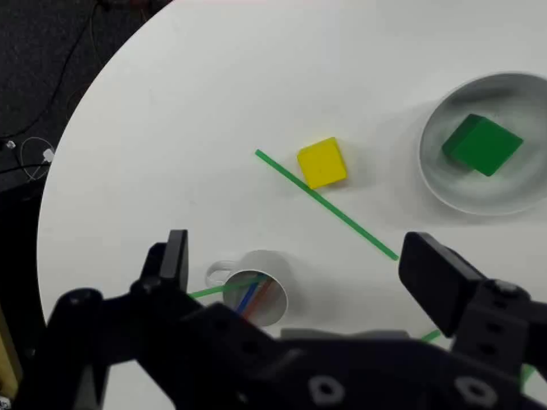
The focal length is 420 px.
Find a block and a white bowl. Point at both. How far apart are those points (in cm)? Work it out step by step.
Block: at (480, 146), depth ≈ 45.7 cm
White bowl: at (515, 98), depth ≈ 47.6 cm
Gap across the image ≈ 7.7 cm
Depth gap = 47.6 - 45.7 = 1.9 cm
Total distance = sqrt(gap across the image^2 + depth gap^2) = sqrt(7.7^2 + 1.9^2) = 7.9 cm
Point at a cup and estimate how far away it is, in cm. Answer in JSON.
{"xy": [262, 263], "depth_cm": 57.4}
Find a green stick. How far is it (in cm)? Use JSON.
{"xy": [268, 160], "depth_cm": 58.2}
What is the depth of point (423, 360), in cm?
9.4
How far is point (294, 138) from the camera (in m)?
0.563
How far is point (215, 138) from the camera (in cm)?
59.4
